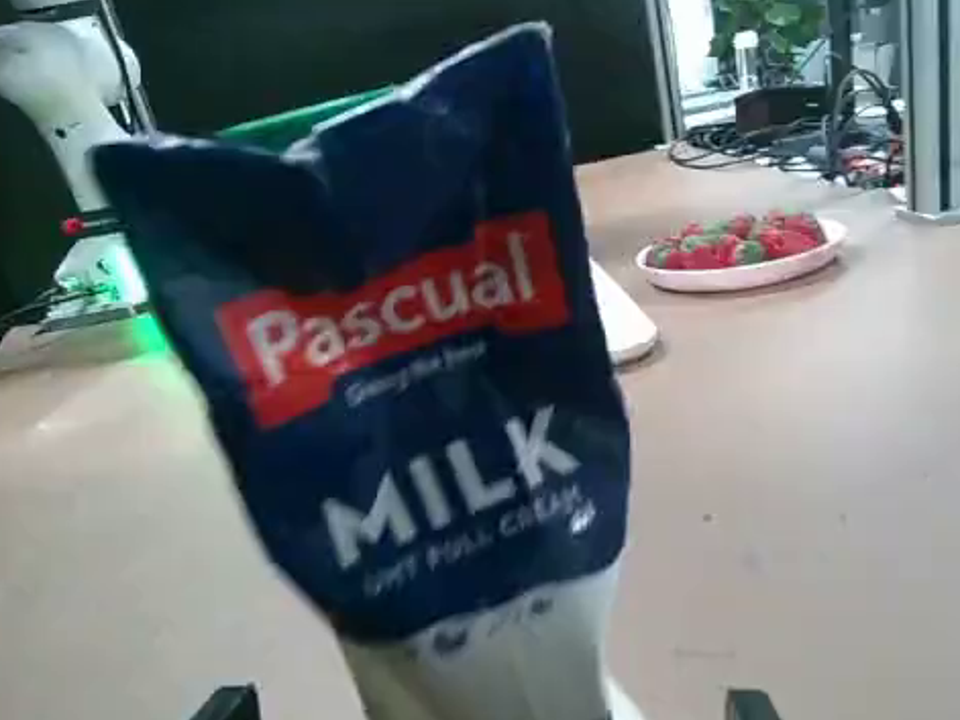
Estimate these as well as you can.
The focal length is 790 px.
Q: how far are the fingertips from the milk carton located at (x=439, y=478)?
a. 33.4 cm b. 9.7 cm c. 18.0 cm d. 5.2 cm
d

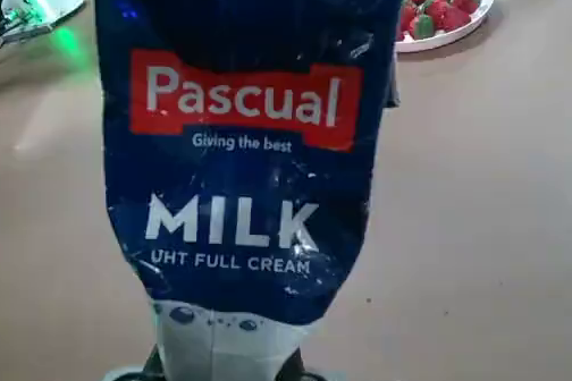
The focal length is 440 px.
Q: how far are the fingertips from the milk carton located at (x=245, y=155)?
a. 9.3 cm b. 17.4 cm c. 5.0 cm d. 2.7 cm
a

